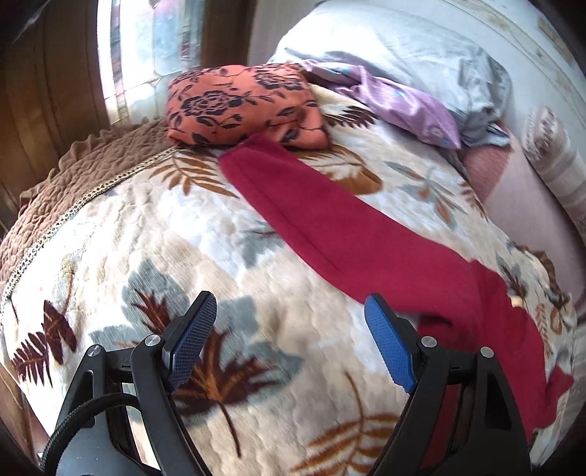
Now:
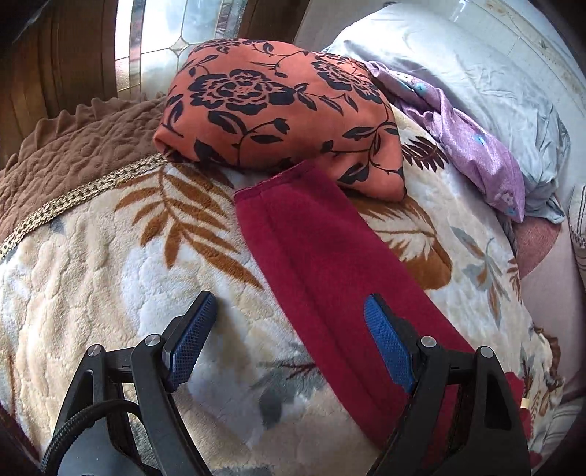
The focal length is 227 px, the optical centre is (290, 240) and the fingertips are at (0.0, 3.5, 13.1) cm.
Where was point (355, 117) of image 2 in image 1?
[283, 103]
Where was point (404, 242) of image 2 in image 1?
[334, 170]
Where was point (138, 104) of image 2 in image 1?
[145, 124]
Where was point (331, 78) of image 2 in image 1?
[266, 83]
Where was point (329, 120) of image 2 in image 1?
[266, 108]
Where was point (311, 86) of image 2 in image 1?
[253, 91]
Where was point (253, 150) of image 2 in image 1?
[224, 133]
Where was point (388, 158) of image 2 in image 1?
[310, 122]
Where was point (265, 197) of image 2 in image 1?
[235, 155]
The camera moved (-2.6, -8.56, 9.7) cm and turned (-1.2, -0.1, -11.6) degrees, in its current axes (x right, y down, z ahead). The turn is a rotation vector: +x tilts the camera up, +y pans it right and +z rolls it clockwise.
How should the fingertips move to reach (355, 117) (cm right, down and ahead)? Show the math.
Same point in image 1: (283, 103)
Lens distortion: too large to triangulate
Depth by eye ~ 16.9 cm
Right of the camera ~ 5.6 cm
Down from the camera ~ -10.6 cm
Offset = (right, down, depth) - fingertips = (5.6, -10.6, 16.9) - (0.0, 3.5, 13.1) = (5.6, -14.1, 3.8) cm
Between the fingers? no
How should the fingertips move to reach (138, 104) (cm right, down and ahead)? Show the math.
Same point in image 1: (145, 124)
Lens distortion: large, but it mostly cancels out here
Corrected for the turn = (145, 124) rotated by (1.2, 0.1, 11.6) degrees = (171, 91)
Shift in x = 171 - 138 = 33 px
Pixels from centre = 171 - 290 = -119 px
Depth = (focal length * move right - pixels from centre * move ahead) / shift = (227 * (-2.6) - (-119) * 9.7) / 33 = (-590.2 - (-1154.3)) / 33 = 564.1 / 33 = 17.1 cm
Right of the camera ~ -16.4 cm
Down from the camera ~ -14.7 cm
Offset = (right, down, depth) - fingertips = (-16.4, -14.7, 17.1) - (0.0, 3.5, 13.1) = (-16.4, -18.2, 4.0) cm
Between the fingers? no
